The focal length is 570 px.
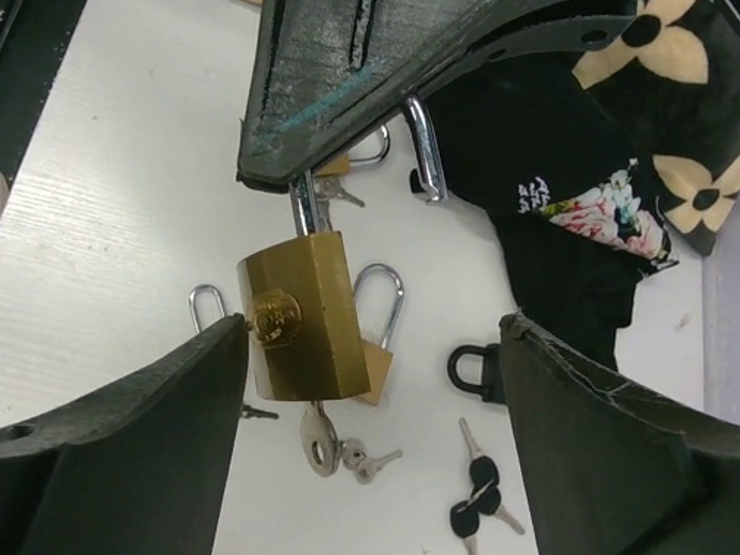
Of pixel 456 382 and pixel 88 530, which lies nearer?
pixel 88 530

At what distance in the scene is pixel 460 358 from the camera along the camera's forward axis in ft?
1.675

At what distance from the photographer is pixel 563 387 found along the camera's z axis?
0.327 ft

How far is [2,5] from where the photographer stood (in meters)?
0.411

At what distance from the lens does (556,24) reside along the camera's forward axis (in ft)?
0.497

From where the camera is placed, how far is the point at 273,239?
1.519 ft

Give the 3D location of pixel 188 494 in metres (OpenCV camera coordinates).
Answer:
(-0.032, 0.038, 0.103)

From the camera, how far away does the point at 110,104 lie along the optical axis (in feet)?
1.415

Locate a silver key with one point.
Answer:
(317,434)

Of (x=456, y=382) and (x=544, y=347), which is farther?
(x=456, y=382)

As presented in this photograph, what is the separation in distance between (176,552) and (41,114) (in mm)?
411

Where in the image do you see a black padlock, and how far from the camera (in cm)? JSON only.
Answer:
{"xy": [478, 368], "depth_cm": 51.4}

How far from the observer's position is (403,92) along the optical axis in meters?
0.137

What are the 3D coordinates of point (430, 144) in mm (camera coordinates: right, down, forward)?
(16, -35, 150)

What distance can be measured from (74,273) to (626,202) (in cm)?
46.9

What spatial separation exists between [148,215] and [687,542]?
1.385 feet

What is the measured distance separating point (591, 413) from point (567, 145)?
448mm

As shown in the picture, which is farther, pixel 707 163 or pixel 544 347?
pixel 707 163

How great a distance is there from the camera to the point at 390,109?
14.2cm
